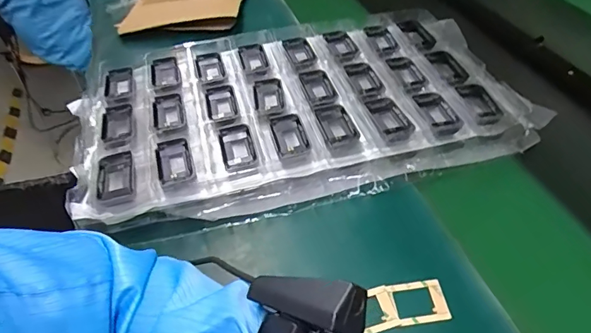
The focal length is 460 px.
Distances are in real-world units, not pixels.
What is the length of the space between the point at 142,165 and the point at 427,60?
39.0 cm

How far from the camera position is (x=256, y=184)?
48.6cm

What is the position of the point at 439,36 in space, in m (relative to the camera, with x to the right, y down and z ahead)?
(0.212, -0.191, 0.664)

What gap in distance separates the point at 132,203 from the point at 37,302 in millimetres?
211

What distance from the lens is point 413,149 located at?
50.6 centimetres

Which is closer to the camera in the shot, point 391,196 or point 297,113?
point 391,196

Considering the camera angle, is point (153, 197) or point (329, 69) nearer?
point (153, 197)

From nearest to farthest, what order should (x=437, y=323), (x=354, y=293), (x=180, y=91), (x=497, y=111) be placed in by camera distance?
1. (x=354, y=293)
2. (x=437, y=323)
3. (x=497, y=111)
4. (x=180, y=91)

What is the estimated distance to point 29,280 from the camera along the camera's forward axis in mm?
267

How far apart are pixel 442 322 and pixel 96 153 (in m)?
0.407

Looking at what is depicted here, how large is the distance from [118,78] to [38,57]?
91.6cm

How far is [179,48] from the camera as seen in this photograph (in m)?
0.658

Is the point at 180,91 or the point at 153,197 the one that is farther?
the point at 180,91

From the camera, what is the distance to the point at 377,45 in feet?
2.110

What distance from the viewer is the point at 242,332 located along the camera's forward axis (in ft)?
0.868

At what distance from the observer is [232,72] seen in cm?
60.8

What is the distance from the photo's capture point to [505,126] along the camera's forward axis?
1.715 ft

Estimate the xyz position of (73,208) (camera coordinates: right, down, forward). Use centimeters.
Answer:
(-21.9, 4.1, 46.6)

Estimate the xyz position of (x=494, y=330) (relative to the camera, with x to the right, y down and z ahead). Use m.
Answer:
(0.169, 0.140, 0.379)

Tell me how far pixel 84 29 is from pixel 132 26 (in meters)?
0.463

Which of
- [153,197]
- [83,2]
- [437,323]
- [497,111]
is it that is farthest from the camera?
[83,2]

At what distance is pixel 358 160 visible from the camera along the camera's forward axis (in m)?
0.494

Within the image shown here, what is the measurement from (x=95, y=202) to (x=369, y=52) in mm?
399
